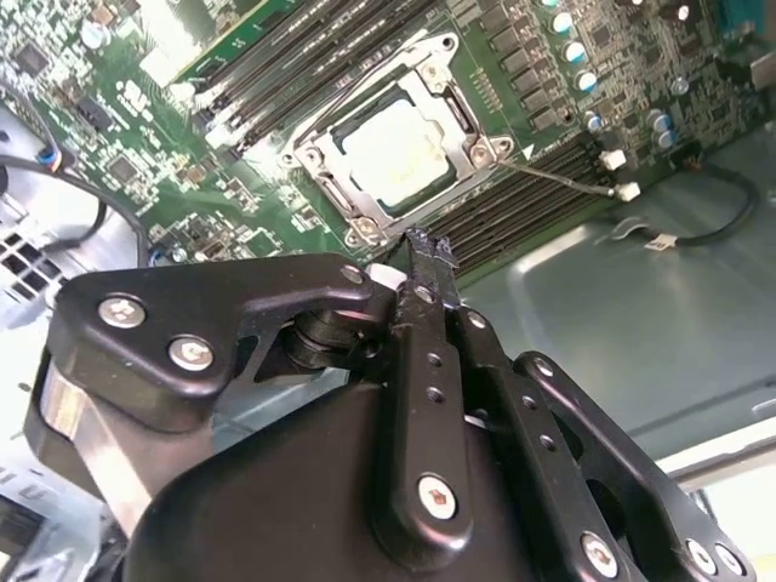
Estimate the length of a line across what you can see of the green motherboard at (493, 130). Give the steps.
Real size ≈ 34.3 cm
Endpoints: (53, 130), (746, 130)
Apparent size = 746 - 53 = 693 px
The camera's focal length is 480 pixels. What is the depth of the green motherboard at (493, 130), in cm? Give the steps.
Distance from the camera = focal length * real size / apparent size = 480 * 34.3 / 693 = 23.8 cm
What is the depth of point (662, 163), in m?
0.24
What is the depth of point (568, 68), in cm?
22.0
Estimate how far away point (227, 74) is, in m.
0.22
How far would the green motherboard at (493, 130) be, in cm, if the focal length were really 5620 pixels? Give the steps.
Distance from the camera = focal length * real size / apparent size = 5620 * 34.3 / 693 = 278.2 cm
